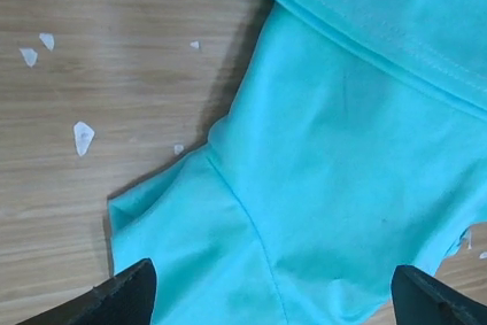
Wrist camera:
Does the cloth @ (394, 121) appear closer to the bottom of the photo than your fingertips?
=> No.
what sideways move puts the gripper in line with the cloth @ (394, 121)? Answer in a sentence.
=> The arm's lateral step to align the jaws with the cloth @ (394, 121) is 6.3cm right.
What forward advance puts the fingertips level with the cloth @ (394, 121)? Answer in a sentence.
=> Measured along the approach axis, the fingertips are short of the cloth @ (394, 121) by 11.4cm.
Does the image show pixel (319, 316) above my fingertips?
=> No.
